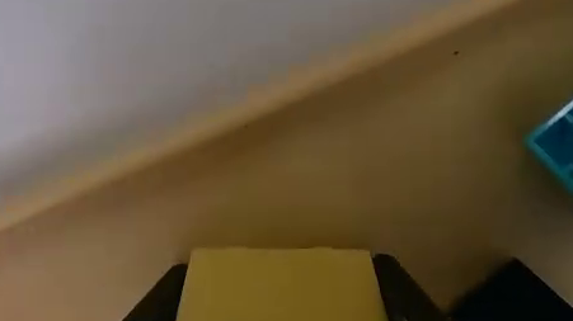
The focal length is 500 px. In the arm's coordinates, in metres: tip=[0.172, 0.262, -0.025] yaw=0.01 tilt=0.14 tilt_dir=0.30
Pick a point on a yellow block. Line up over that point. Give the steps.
Yellow block: pixel (281, 308)
Spot straight below the gripper: (281, 288)
Gap right in the picture ≈ -0.002 m
Gap up in the picture ≈ 0.011 m (measured parallel to the ground, though from here the point appears below the landing spot)
Picture right, in the arm's axes = (cos(yaw), sin(yaw)) = (cos(0.01), sin(0.01)) = (1.000, 0.010)
Picture up, in the arm's axes = (-sin(yaw), cos(yaw)) = (-0.010, 1.000)
Move = gap right · picture right + gap up · picture up = -0.002 · (1.000, 0.010) + 0.011 · (-0.010, 1.000) = (-0.002, 0.011) m
New position = tip + move = (0.172, 0.262) + (-0.002, 0.011) = (0.170, 0.273) m
Length of the move = √((-0.002)² + 0.011²) = 0.011 m
Lined up already (within 0.02 m)? 0.011 < 0.02, so yes
